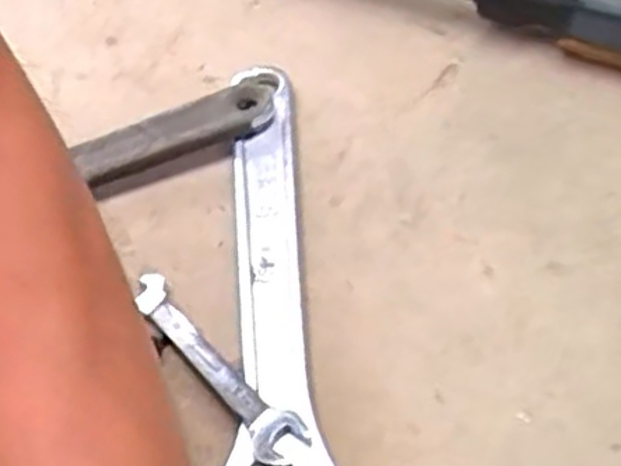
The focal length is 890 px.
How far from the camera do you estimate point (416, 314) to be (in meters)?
0.45

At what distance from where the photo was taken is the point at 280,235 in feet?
1.55

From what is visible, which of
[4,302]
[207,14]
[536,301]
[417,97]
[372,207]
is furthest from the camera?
[207,14]

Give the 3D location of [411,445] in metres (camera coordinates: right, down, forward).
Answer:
(0.046, 0.095, 0.412)

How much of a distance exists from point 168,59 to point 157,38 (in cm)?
1.9

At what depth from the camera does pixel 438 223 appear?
19.12 inches

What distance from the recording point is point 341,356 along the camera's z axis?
44.4 centimetres

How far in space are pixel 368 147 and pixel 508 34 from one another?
127 mm

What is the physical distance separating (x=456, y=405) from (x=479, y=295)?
62 mm

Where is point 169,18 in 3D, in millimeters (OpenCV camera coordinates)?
(-98, -149, 606)

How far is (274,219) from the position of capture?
0.48 meters

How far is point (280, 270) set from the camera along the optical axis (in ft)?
1.53

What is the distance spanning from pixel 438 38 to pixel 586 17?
9.7 cm

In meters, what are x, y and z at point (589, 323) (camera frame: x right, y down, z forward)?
(0.135, 0.043, 0.437)

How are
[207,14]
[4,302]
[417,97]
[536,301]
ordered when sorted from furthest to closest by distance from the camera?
[207,14] > [417,97] > [536,301] > [4,302]

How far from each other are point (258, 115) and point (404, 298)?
5.60 inches

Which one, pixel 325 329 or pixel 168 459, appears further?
pixel 325 329

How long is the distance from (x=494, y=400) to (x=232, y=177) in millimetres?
191

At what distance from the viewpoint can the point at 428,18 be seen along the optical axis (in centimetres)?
58.9

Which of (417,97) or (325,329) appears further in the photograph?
(417,97)

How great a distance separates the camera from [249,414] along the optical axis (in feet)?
1.34

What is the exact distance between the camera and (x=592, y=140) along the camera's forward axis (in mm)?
507
